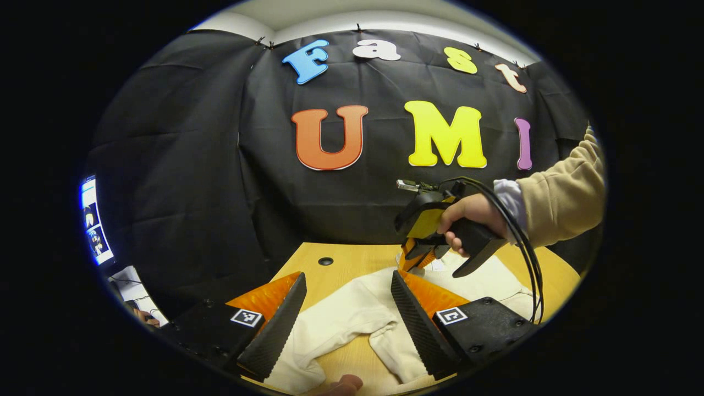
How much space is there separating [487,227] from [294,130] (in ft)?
2.384

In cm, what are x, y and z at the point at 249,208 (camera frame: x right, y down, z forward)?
(-45.1, 2.7, 70.0)

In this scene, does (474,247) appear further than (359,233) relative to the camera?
No

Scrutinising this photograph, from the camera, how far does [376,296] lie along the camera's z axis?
14.71 inches

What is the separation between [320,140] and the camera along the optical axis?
2.094 feet

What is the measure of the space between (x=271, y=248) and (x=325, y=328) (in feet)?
2.023

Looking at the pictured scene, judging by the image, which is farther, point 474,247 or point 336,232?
point 336,232

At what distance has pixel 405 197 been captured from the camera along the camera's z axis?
63.6cm

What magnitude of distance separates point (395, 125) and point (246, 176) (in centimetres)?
65.5

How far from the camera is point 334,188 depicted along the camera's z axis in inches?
26.38

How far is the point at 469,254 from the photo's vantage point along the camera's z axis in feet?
0.570

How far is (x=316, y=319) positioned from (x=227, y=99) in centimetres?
93.7

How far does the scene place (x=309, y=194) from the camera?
0.686 m

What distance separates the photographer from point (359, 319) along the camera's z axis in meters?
0.299

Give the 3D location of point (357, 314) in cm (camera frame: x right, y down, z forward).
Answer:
(1.8, 28.1, 31.7)

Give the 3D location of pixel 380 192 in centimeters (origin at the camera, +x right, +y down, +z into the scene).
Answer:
(11.5, -4.6, 64.9)

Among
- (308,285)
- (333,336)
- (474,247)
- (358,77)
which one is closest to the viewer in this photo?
(474,247)

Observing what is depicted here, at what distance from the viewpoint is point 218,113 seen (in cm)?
47.9

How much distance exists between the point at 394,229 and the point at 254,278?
2.419ft

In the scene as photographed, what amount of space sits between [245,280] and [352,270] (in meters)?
0.585

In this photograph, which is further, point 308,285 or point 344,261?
point 344,261

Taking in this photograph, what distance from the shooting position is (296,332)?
251 millimetres

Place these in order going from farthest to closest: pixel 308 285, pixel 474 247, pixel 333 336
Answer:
pixel 308 285, pixel 333 336, pixel 474 247
